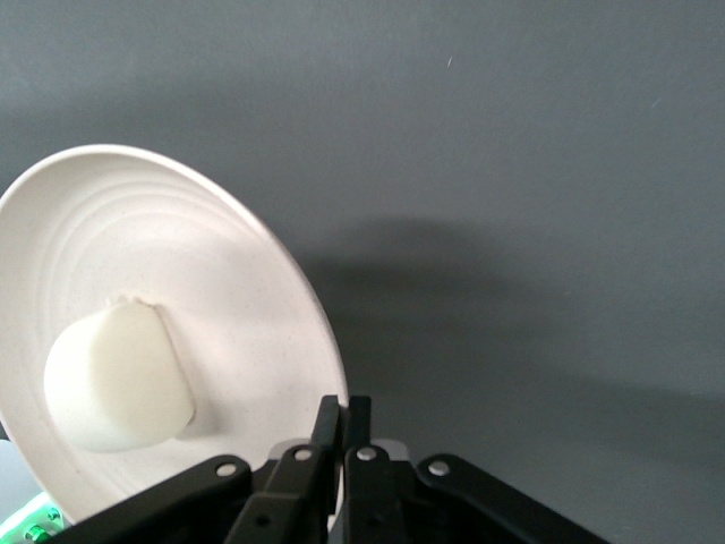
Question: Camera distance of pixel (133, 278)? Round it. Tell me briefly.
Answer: The z-distance from the camera to pixel (133, 278) is 21 centimeters.

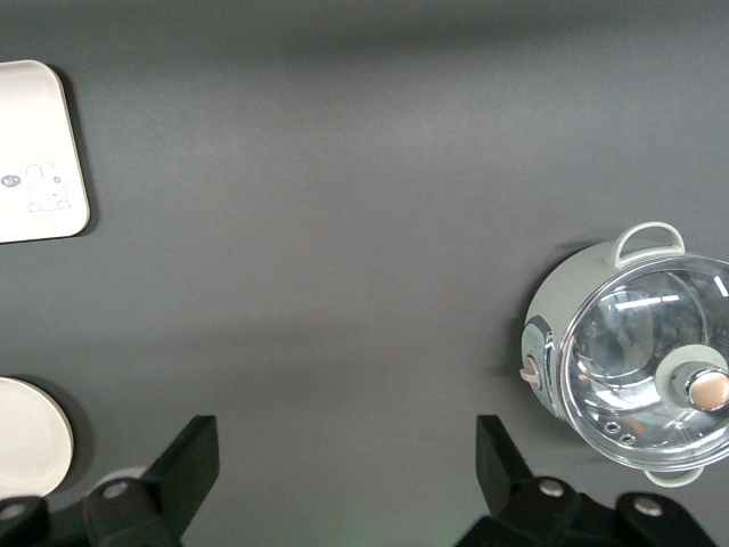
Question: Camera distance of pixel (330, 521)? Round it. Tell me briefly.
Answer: The z-distance from the camera to pixel (330, 521) is 67 centimeters.

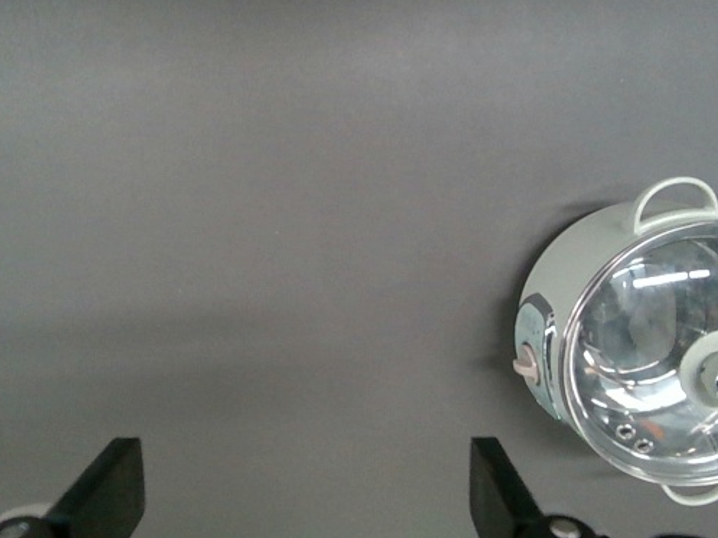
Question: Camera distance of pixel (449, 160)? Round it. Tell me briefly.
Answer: The z-distance from the camera to pixel (449, 160) is 58 centimeters.

